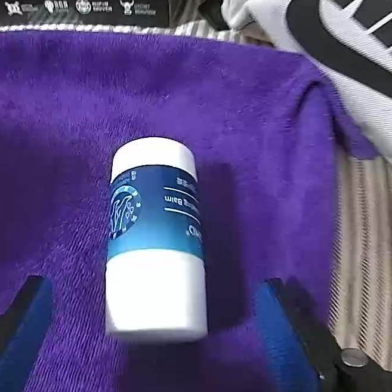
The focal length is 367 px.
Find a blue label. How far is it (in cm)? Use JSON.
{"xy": [156, 242], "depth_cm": 12.2}
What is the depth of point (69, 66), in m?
0.20
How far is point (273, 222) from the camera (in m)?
0.16
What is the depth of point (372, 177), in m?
0.17
